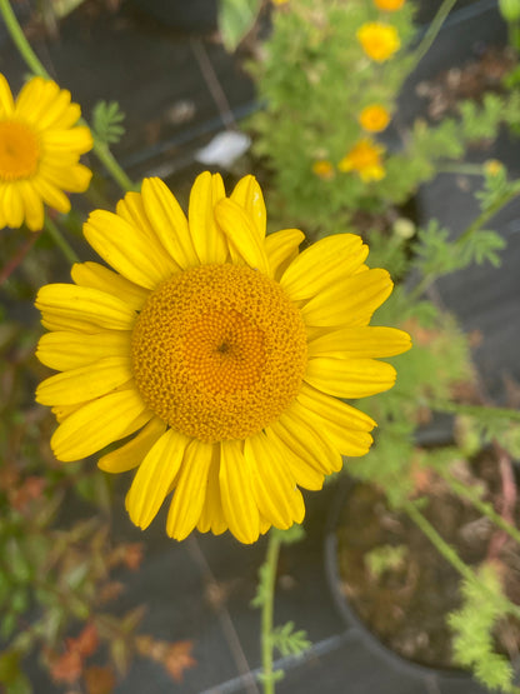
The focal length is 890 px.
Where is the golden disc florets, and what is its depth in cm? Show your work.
Location: (219, 352)
Edges: (181, 432), (258, 271)
Apparent span = √((258 − 181)² + (432 − 271)²) = 178 px
Real span ≈ 1.8 cm
Depth = focal length × real span ÷ apparent span = 890 × 1.8 ÷ 178 = 9.0 cm
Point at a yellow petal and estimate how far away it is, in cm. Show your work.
Location: (360, 343)
Edges: (309, 345), (410, 340)
Apparent span = √((410 − 309)² + (345 − 340)²) = 101 px
Real span ≈ 1.0 cm
Depth = focal length × real span ÷ apparent span = 890 × 1.0 ÷ 101 = 8.8 cm
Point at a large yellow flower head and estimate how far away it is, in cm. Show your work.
Location: (214, 358)
Edges: (84, 230), (364, 453)
Apparent span = √((364 − 84)² + (453 − 230)²) = 358 px
Real span ≈ 3.6 cm
Depth = focal length × real span ÷ apparent span = 890 × 3.6 ÷ 358 = 8.9 cm
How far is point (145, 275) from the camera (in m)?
0.090
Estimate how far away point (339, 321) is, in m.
0.091
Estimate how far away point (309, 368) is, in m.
0.092
